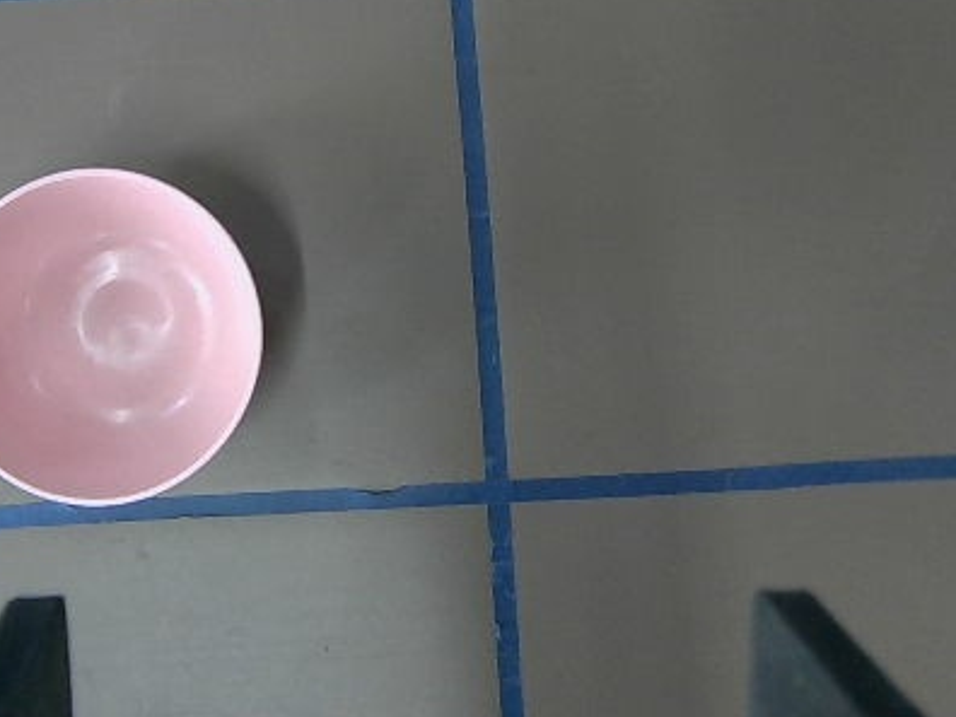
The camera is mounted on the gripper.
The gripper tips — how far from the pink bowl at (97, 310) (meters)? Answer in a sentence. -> Distance from the claw tips to the pink bowl at (97, 310) is estimated at 0.353 m.
